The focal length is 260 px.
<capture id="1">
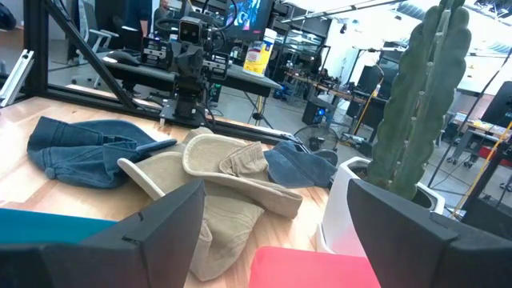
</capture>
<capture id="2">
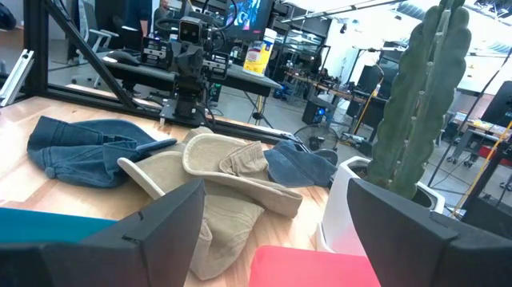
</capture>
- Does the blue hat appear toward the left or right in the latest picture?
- left
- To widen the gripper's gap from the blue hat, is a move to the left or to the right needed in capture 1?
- right
